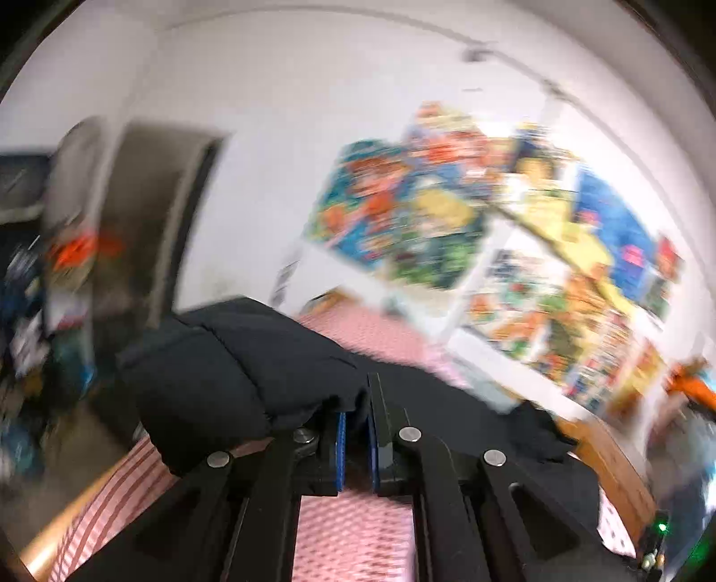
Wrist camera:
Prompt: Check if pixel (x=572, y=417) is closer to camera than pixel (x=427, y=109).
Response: no

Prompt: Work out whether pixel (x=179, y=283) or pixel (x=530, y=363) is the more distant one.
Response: pixel (x=179, y=283)

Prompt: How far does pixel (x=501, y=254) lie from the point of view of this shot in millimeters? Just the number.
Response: 743

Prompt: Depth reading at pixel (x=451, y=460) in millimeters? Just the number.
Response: 64

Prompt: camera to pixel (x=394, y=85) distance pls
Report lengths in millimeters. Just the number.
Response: 677

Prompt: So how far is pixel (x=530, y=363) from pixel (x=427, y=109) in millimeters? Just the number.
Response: 904

